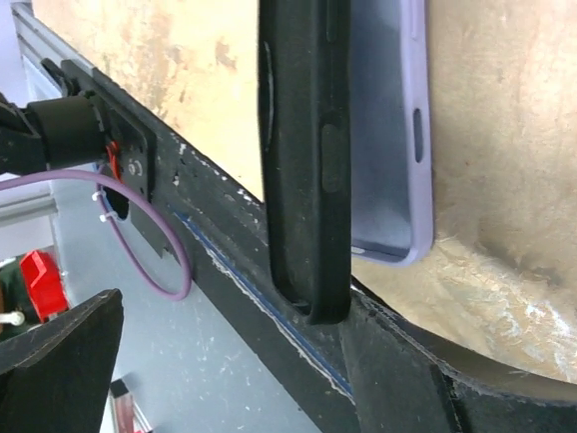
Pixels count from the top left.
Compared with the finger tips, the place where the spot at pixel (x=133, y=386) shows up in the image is lower.
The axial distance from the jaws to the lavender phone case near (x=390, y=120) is 6.7 cm.
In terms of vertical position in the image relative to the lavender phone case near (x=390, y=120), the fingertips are further down.
